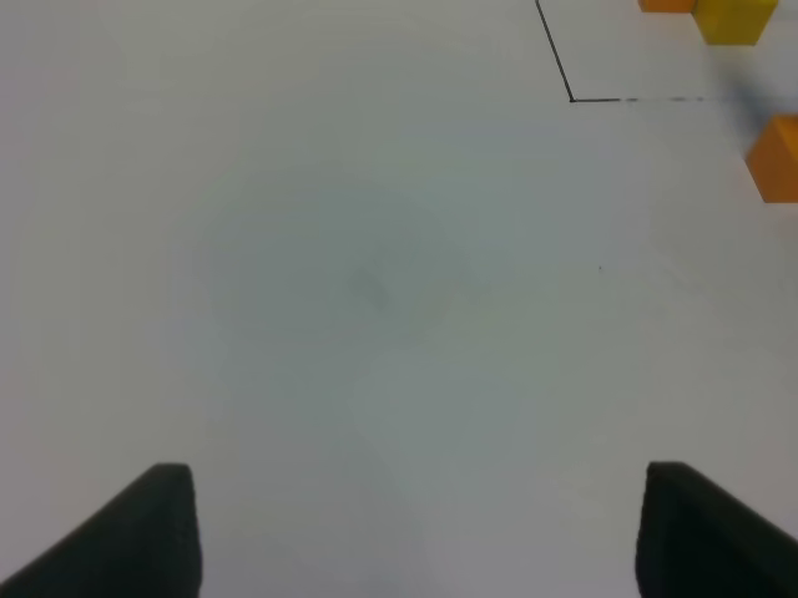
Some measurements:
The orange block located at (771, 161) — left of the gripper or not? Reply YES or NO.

NO.

